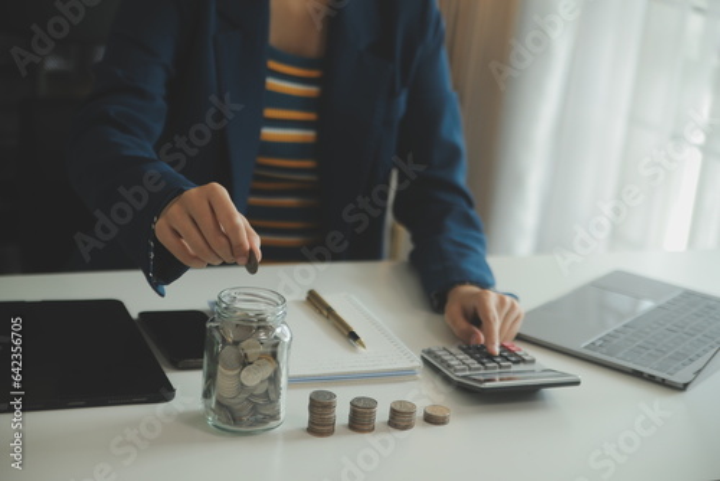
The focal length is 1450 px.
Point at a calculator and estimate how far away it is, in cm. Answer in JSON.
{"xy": [494, 369], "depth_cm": 142.4}
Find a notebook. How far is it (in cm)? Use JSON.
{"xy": [340, 352], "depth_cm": 145.2}
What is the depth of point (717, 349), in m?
1.580
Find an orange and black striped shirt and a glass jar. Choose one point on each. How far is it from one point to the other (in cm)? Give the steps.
Orange and black striped shirt: at (287, 162), depth ≈ 189.7 cm
Glass jar: at (246, 360), depth ≈ 126.8 cm
Difference in the image plane ≈ 20.7 cm
Depth difference = 189.7 - 126.8 = 62.9 cm
Total distance = √(difference in the image plane² + depth difference²) = √(20.7² + 62.9²) = 66.2 cm
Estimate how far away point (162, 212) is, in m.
1.391
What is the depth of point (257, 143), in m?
1.831
